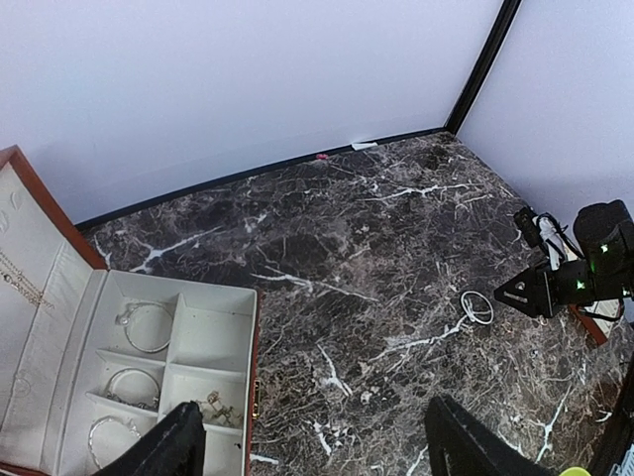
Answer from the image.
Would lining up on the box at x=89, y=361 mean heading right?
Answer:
no
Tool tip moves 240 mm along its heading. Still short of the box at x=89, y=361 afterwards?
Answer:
no
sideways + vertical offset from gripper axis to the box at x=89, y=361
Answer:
left 220 mm, down 134 mm
